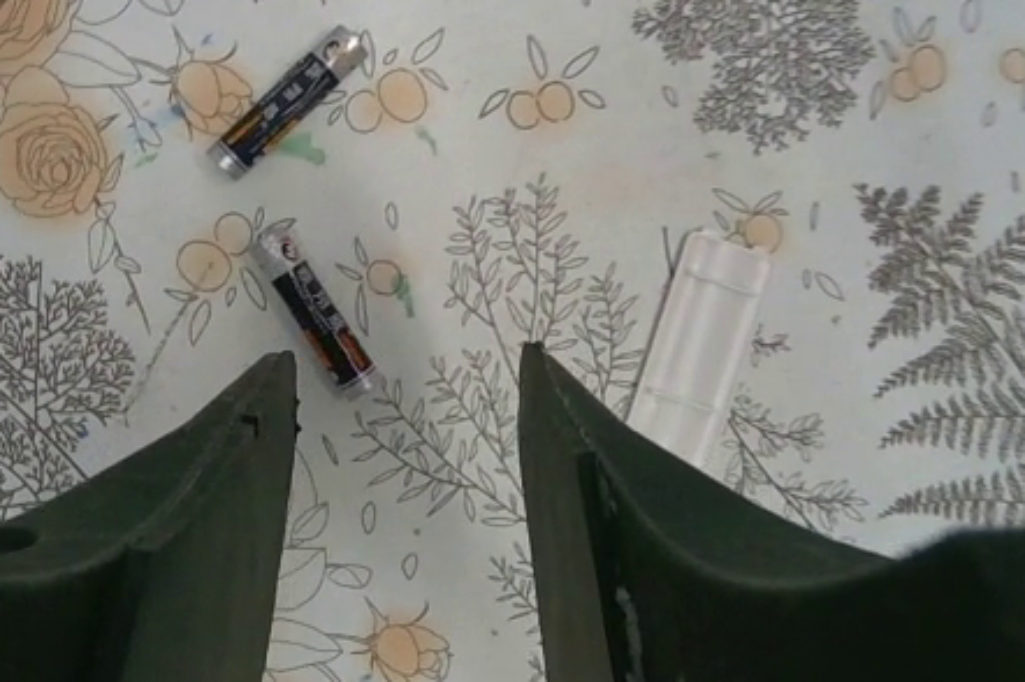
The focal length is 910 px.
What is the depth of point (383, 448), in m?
0.22
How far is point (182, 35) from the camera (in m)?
0.21
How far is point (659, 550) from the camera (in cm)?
6.9
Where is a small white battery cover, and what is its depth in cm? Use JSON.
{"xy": [701, 346], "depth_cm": 22.2}
